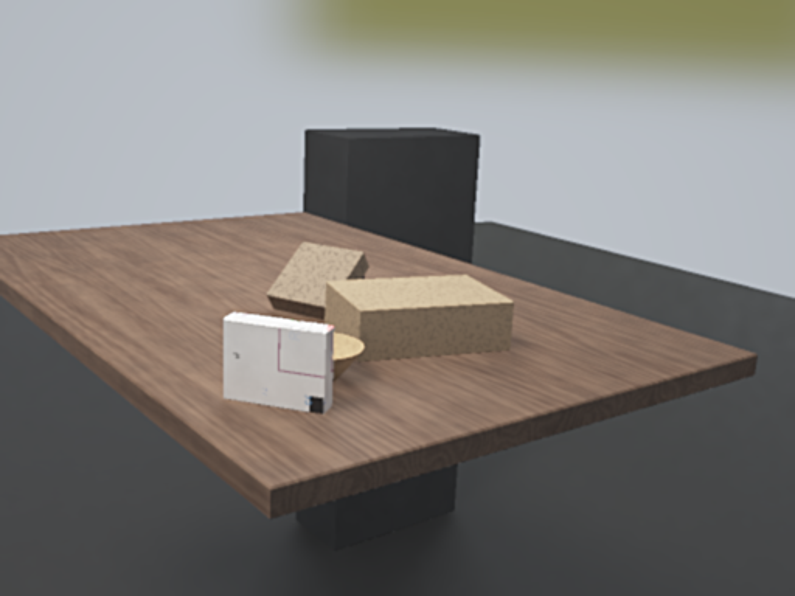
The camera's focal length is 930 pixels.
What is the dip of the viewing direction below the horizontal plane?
About 15°
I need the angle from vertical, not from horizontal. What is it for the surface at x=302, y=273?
About 55°
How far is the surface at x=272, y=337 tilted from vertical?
About 0°
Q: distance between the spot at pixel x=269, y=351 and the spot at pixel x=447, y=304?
About 26.1 centimetres
